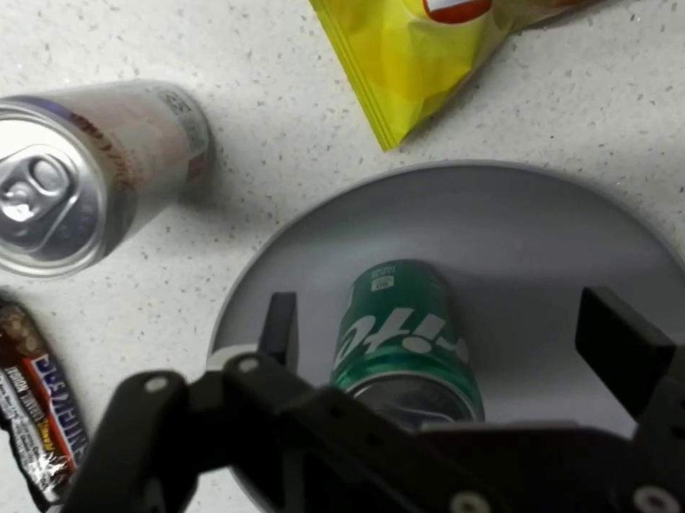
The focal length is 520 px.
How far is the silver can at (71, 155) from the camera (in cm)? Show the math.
Real size ~ 5.7 cm
Edges: (63, 89), (86, 267)
Size in pixels = sqrt((86 - 63)**2 + (267 - 89)**2) = 179 px
Depth = focal length * real size / size in pixels = 520 * 5.7 / 179 = 16.6 cm
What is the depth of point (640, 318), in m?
0.135
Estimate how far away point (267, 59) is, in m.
0.238
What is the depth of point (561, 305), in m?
0.271
